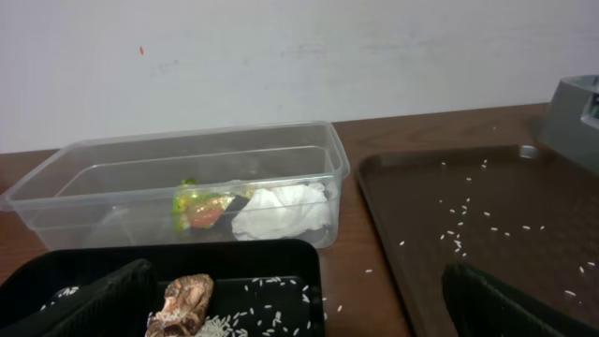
The white tissue is positioned to the gripper's left.
